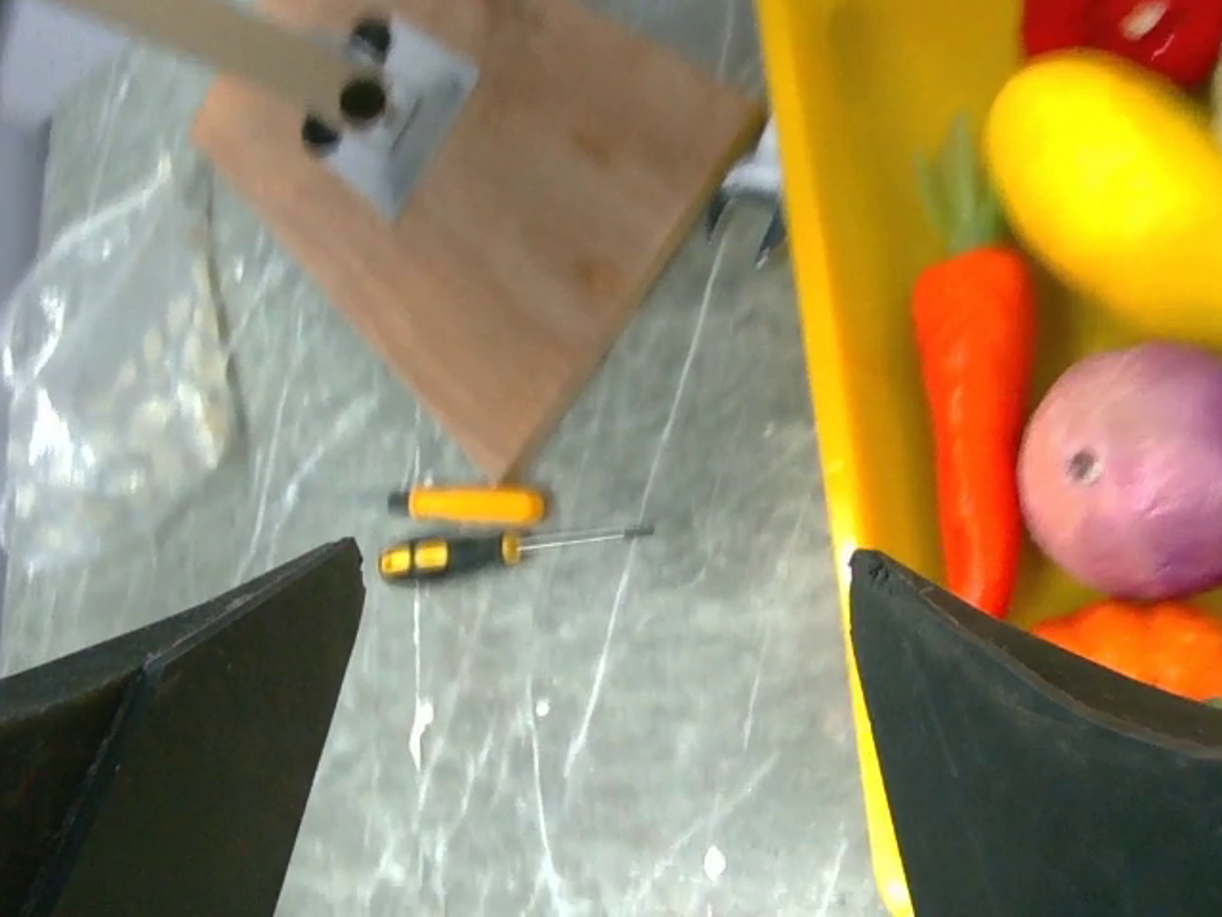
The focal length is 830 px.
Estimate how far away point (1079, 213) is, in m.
0.251
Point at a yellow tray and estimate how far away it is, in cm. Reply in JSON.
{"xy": [883, 65], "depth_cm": 34.6}
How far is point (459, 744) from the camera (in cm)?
42.5
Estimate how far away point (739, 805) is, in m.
0.342
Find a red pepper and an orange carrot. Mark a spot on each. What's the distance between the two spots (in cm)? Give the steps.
Red pepper: pixel (1165, 48), depth ~ 25.5 cm
Orange carrot: pixel (972, 287), depth ~ 28.1 cm
Gap in the image plane ~ 8.6 cm
Depth gap = 28.1 - 25.5 = 2.6 cm
Total distance = sqrt(gap in the image plane**2 + depth gap**2) = sqrt(8.6**2 + 2.6**2) = 9.0 cm
